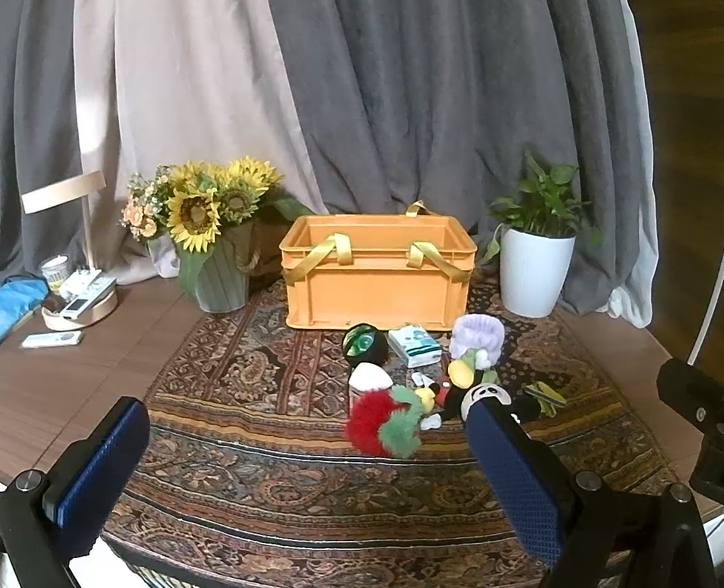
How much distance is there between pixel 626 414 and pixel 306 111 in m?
0.755

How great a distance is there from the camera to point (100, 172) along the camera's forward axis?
583 millimetres

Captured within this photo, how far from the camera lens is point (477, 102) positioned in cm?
67.7

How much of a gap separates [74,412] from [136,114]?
1.871 ft

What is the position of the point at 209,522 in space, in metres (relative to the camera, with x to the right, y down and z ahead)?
(-0.136, 0.218, 0.295)

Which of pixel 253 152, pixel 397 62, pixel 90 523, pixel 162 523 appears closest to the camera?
pixel 90 523

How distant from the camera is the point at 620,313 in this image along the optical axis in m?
0.639

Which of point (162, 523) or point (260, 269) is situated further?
point (260, 269)

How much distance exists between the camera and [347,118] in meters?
0.640

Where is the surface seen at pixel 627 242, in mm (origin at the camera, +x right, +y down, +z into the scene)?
(492, -90, 579)

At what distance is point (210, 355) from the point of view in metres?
0.543

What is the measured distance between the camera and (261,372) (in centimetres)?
51.3

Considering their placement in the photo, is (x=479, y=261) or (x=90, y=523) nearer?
(x=90, y=523)

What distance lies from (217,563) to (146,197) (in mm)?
511

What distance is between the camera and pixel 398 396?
0.378 metres

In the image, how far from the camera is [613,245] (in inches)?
22.78

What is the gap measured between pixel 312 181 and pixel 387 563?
2.309 ft

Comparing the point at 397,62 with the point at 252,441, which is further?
the point at 397,62

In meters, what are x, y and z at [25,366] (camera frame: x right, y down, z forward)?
(-0.578, 0.132, 0.472)

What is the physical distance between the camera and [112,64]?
0.576 metres

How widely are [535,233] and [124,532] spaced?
2.272ft

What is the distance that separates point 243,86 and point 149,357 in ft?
1.664

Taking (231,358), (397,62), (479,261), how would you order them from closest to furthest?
(231,358), (397,62), (479,261)
